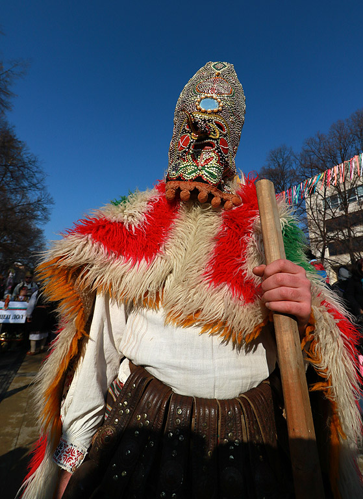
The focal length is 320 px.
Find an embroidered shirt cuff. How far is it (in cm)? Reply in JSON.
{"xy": [69, 455], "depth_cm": 73.9}
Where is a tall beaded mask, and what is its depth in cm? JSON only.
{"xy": [207, 137], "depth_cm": 84.4}
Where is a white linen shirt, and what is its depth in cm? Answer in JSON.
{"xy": [160, 359], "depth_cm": 72.8}
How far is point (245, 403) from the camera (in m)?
0.690
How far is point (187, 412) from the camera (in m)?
0.676
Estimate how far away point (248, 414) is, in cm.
67.6
